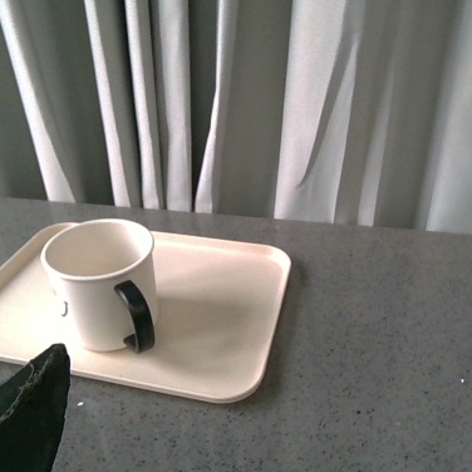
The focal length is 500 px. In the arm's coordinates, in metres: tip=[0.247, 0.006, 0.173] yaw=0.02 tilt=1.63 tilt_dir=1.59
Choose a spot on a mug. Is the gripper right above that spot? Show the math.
Mug: pixel (98, 261)
Spot straight below the gripper: below the image
Error right in the image ≈ -0.140 m
Error up in the image ≈ 0.326 m
Image right, in the arm's axes = (cos(yaw), sin(yaw)) = (cos(0.02), sin(0.02)) = (1.000, 0.020)
Image up, in the arm's axes = (-sin(yaw), cos(yaw)) = (-0.020, 1.000)
Move = error right × image right + error up × image up = -0.140 × (1.000, 0.020) + 0.326 × (-0.020, 1.000) = (-0.147, 0.323) m
Target = tip + move = (0.247, 0.006) + (-0.147, 0.323) = (0.100, 0.329) m
Length of the move = √((-0.147)² + 0.323²) = 0.355 m
Lined up (within 0.02 m)? 0.355 ≥ 0.02, so no
